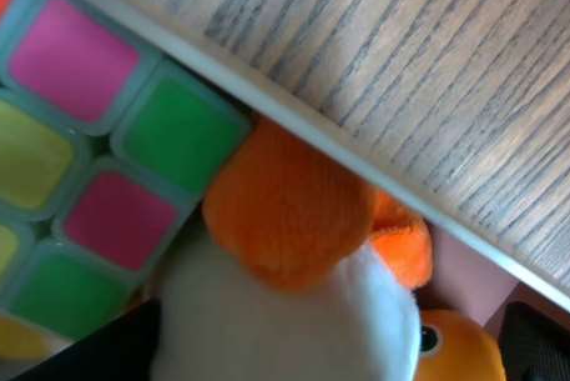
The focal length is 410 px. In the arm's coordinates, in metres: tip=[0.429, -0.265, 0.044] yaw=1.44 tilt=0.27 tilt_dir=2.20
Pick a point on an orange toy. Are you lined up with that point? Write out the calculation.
Orange toy: pixel (459, 370)
Where the gripper would land: (310, 229)
Error right in the image ≈ 0.036 m
Error up in the image ≈ -0.025 m
Image right, in the arm's axes = (cos(yaw), sin(yaw)) = (cos(1.44), sin(1.44)) = (0.130, 0.991)
Image up, in the arm's axes = (-sin(yaw), cos(yaw)) = (-0.991, 0.130)
Move = error right * image right + error up * image up = 0.036 * (0.130, 0.991) + (-0.025) * (-0.991, 0.130) = (0.029, 0.032) m
Target = tip + move = (0.429, -0.265) + (0.029, 0.032) = (0.458, -0.233) m
Distance to move = sqrt(0.029^2 + 0.032^2) = 0.043 m
Lined up (within 0.02 m)? 0.043 >= 0.02, so no
